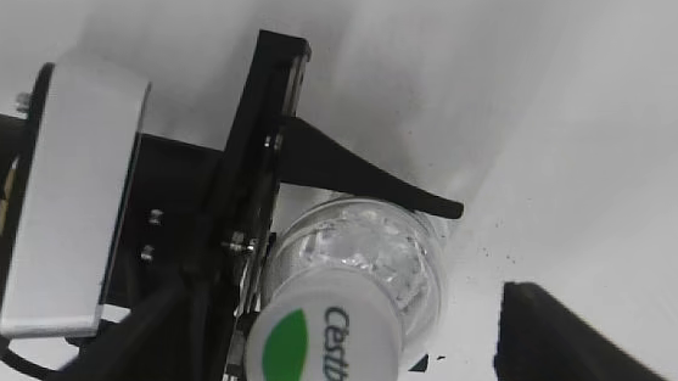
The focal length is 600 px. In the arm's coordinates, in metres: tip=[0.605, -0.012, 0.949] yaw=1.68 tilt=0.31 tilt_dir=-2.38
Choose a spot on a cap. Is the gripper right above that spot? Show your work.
Cap: pixel (323, 363)
Spot straight below the gripper: (346, 330)
Offset right in the picture ≈ -0.003 m
Offset up in the picture ≈ -0.003 m
Picture right, in the arm's axes = (cos(yaw), sin(yaw)) = (cos(1.68), sin(1.68)) = (-0.109, 0.994)
Picture up, in the arm's axes = (-sin(yaw), cos(yaw)) = (-0.994, -0.109)
Move = offset right × picture right + offset up × picture up = -0.003 × (-0.109, 0.994) + (-0.003) × (-0.994, -0.109) = (0.003, -0.003) m
Target = tip + move = (0.605, -0.012) + (0.003, -0.003) = (0.608, -0.015) m
Distance to move = √(0.003² + (-0.003)²) = 0.004 m
Lined up (within 0.02 m)? 0.004 < 0.02, so yes
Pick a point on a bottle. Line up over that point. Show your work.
Bottle: pixel (368, 258)
Spot straight below the gripper: (346, 330)
Offset right in the picture ≈ -0.006 m, ignoring height (the point only appears right of the landing spot because of the viewpoint)
Offset up in the picture ≈ -0.004 m
Picture right, in the arm's axes = (cos(yaw), sin(yaw)) = (cos(1.68), sin(1.68)) = (-0.109, 0.994)
Picture up, in the arm's axes = (-sin(yaw), cos(yaw)) = (-0.994, -0.109)
Move = offset right × picture right + offset up × picture up = -0.006 × (-0.109, 0.994) + (-0.004) × (-0.994, -0.109) = (0.005, -0.006) m
Target = tip + move = (0.605, -0.012) + (0.005, -0.006) = (0.610, -0.018) m
Distance to move = √(0.005² + (-0.006)²) = 0.008 m
Lined up before the move (within 0.02 m)? 0.008 < 0.02, so yes
